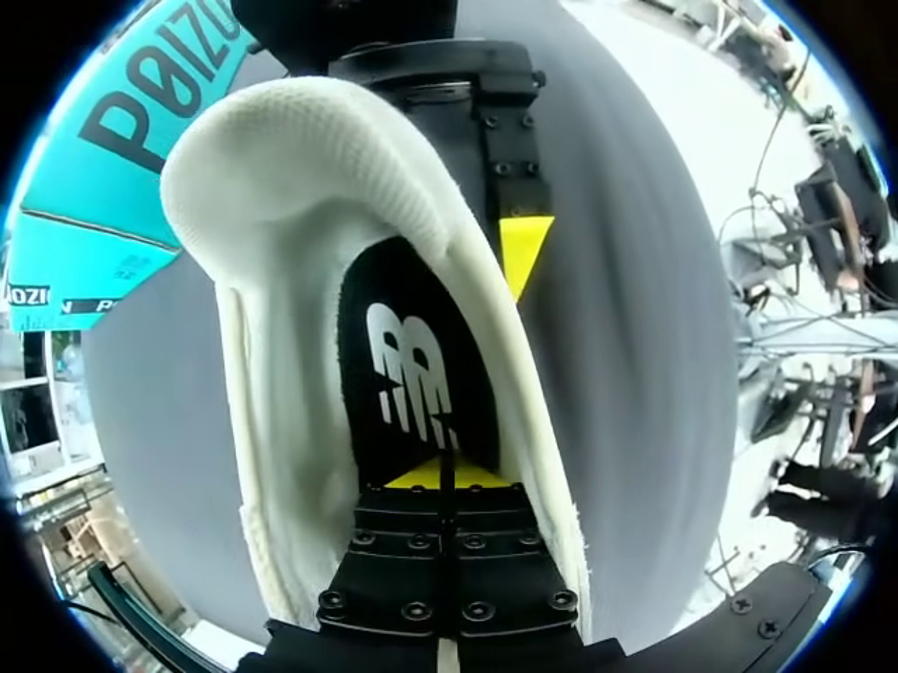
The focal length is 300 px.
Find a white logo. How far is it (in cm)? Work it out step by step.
Pixel: (407, 356)
Edge pixels: (390, 380), (444, 371)
Size in pixels = √((444 - 390)² + (380 - 371)²) = 55 px
Actual size ≈ 2.2 cm
Depth = focal length × actual size / size in pixels = 300 × 2.2 / 55 = 12.0 cm
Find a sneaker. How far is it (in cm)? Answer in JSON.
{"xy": [375, 342], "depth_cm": 11.3}
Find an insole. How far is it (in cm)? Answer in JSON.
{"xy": [418, 400], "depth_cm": 11.4}
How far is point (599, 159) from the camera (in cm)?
13.5
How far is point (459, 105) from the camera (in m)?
0.135
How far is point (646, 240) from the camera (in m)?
0.135
